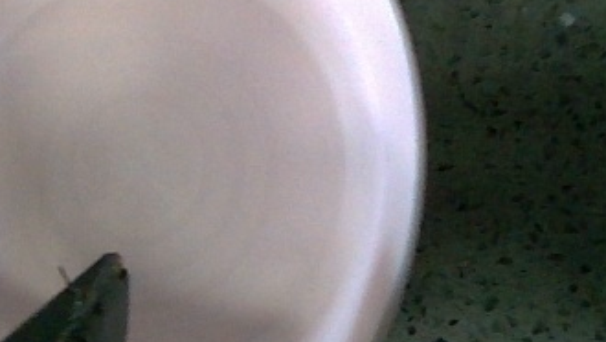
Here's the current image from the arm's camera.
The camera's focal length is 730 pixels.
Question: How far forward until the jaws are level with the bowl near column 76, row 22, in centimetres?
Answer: 6.1 centimetres

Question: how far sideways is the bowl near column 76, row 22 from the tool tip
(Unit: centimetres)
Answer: 5.8 centimetres to the left

